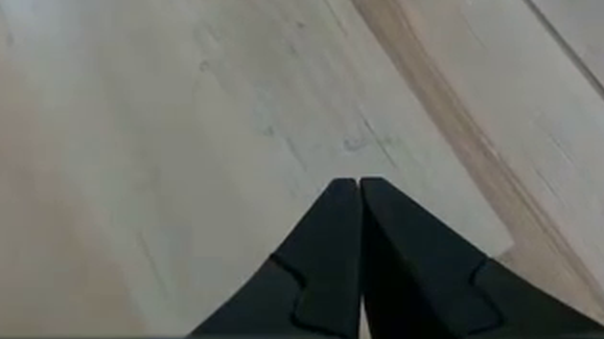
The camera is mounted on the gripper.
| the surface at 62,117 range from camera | 164 millimetres |
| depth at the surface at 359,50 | 170 millimetres |
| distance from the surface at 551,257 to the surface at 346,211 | 85 millimetres |
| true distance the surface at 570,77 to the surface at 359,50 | 58 millimetres |
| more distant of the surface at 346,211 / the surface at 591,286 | the surface at 591,286 |
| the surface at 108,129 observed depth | 163 millimetres |
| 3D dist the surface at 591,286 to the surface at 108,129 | 127 millimetres |
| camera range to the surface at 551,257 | 154 millimetres |
